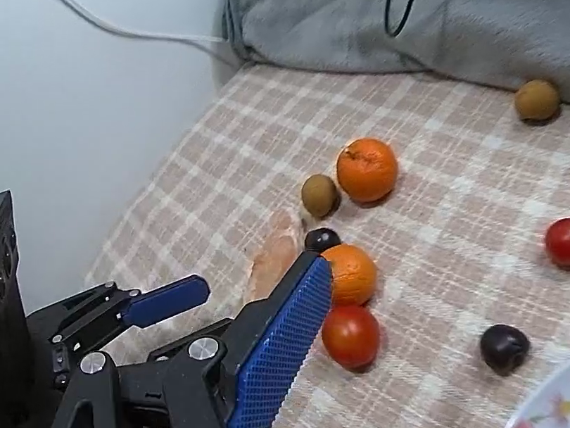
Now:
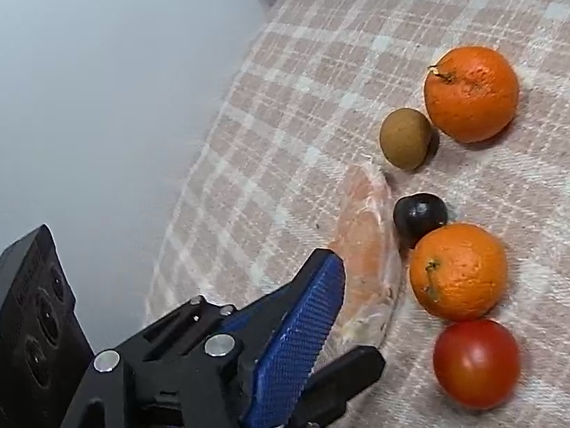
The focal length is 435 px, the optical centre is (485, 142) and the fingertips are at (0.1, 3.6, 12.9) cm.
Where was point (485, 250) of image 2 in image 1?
[364, 260]
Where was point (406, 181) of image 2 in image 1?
[314, 224]
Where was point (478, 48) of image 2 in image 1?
[376, 140]
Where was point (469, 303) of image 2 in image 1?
[350, 291]
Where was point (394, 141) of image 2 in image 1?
[312, 193]
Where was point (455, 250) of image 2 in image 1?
[344, 257]
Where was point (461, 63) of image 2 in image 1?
[363, 147]
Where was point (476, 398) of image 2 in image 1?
[350, 357]
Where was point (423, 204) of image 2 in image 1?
[326, 234]
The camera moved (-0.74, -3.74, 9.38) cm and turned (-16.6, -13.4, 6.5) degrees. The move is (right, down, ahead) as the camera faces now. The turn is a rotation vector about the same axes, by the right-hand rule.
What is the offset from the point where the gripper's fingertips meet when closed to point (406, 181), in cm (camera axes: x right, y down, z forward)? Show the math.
Match in image 1: (314, 224)
Lens distortion: too large to triangulate
Estimated depth ≈ 20.5 cm
Right of the camera = (x − centre x) × depth / focal length = (406 − 485) × 20.5 / 435 = -3.7 cm
Down from the camera = (y − centre y) × depth / focal length = (181 − 142) × 20.5 / 435 = 1.8 cm
From the fingertips = (right, down, depth) − fingertips = (-3.7, 1.8, 20.5) − (0.1, 3.6, 12.9) = (-3.8, -1.8, 7.6) cm
If I closed now, would that point be between the fingertips? no
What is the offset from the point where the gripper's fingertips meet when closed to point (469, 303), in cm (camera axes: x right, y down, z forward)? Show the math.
Match in image 1: (350, 291)
Lens distortion: large, but it mostly cancels out here
Corrected for the turn = (350, 291) rotated by (16.6, 13.4, -6.5) degrees = (470, 164)
Disparity in y = 164 − 303 = -139 px
Pixels from centre = 164 − 142 = 22 px
Depth = (focal length × move down − pixels from centre × move ahead) / disparity = (435 × (-3.74) − 22 × 9.38) / (-139) = (-1626.9 − 206.36) / (-139) = -1833.26 / (-139) = 13.2 cm
Right of the camera ≈ -0.5 cm
Down from the camera ≈ 5.2 cm
From the fingertips = (right, down, depth) − fingertips = (-0.5, 5.2, 13.2) − (0.1, 3.6, 12.9) = (-0.6, 1.6, 0.3) cm
If I closed now, would that point be between the fingertips? maybe
